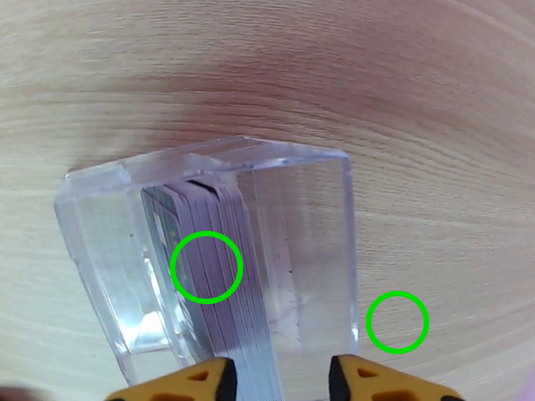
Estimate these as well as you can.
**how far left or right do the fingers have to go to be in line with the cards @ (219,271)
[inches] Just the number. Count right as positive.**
-0.8

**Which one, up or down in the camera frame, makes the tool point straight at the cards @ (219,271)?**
up

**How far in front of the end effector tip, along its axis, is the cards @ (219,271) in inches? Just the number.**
0.7

